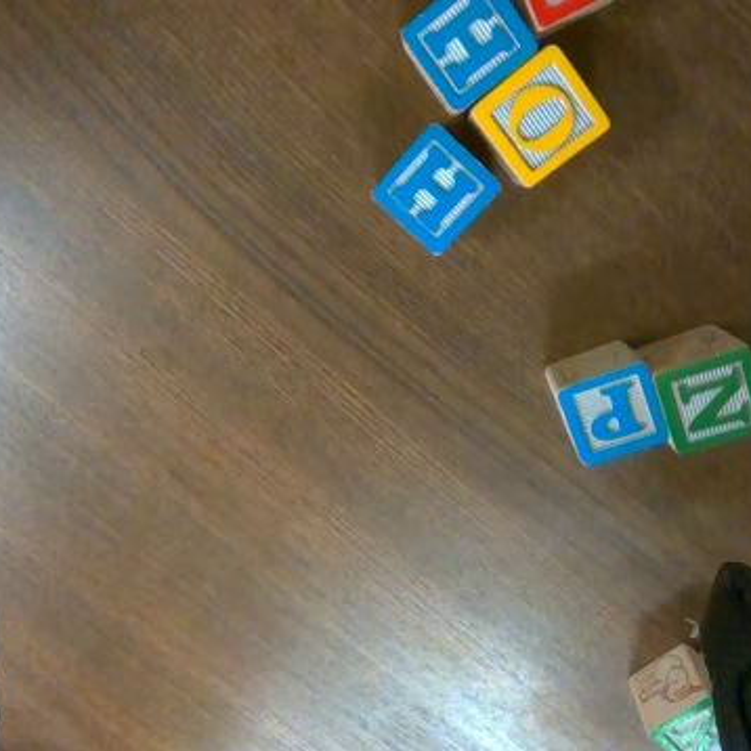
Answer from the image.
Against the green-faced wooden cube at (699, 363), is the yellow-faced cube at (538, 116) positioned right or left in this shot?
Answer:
left
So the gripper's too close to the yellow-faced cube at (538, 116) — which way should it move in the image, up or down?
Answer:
down
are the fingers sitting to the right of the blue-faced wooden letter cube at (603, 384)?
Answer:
Nope
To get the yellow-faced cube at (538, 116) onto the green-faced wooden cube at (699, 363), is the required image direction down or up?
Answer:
down
